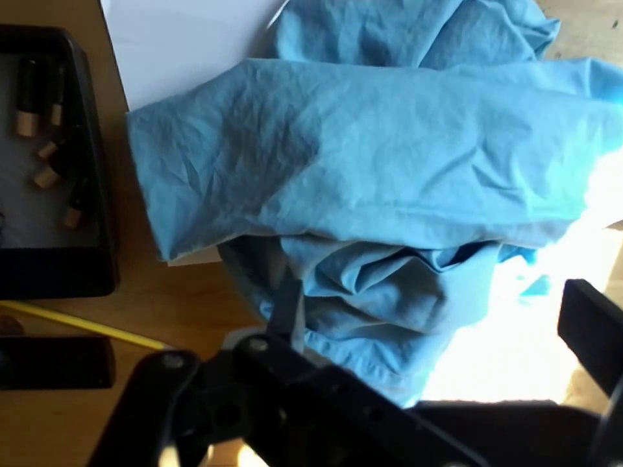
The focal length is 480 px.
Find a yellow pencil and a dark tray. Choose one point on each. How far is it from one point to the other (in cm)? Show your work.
Yellow pencil: at (54, 315), depth ~ 38.4 cm
Dark tray: at (52, 263), depth ~ 35.3 cm
Difference in the image plane ~ 4.7 cm
Depth difference = 38.4 - 35.3 = 3.1 cm
Distance = sqrt(difference in the image plane**2 + depth difference**2) = sqrt(4.7**2 + 3.1**2) = 5.6 cm
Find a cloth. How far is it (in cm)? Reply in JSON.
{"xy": [395, 154], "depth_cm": 26.5}
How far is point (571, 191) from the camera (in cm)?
28.1
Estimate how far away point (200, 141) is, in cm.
29.5
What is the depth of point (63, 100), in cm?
31.6
